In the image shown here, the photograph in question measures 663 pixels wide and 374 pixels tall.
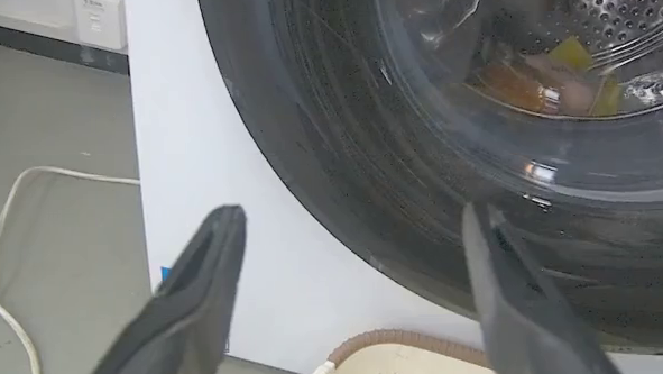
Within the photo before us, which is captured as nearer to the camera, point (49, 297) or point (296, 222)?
point (296, 222)

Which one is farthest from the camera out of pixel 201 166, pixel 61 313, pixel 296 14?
pixel 61 313

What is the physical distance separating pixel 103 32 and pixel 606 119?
919 mm

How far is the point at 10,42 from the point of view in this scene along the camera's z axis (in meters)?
1.101

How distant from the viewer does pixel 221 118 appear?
405 millimetres

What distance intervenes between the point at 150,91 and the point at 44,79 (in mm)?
763

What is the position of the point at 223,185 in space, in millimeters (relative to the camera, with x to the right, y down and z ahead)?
(-87, 0, 444)

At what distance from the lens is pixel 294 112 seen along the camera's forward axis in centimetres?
35.1

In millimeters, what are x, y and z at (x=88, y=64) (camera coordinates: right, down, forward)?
(-478, -239, 1091)

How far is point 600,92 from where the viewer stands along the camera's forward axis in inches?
14.25

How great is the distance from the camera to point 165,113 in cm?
41.4

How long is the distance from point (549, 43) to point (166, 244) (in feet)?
1.179

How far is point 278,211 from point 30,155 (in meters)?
0.592

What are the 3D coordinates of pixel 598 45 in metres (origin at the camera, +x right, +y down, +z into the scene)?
(0.174, -0.093, 0.350)

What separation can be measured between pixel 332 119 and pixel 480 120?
10.9 cm

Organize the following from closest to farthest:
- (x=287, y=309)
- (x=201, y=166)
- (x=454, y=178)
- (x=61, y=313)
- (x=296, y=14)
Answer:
(x=296, y=14), (x=454, y=178), (x=201, y=166), (x=287, y=309), (x=61, y=313)

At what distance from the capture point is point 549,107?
1.224 feet

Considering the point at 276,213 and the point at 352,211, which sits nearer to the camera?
the point at 352,211

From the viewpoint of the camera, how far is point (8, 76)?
1.038m

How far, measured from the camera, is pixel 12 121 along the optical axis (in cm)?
92.5

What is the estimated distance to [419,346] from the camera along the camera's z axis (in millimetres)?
475

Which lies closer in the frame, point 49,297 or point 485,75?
point 485,75

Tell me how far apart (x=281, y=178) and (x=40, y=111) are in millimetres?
744
